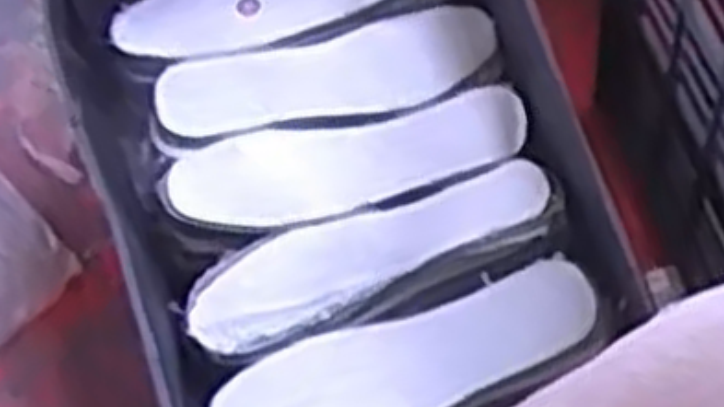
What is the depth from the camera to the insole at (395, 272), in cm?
81.0
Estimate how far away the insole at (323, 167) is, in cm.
86.6
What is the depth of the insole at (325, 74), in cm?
90.3
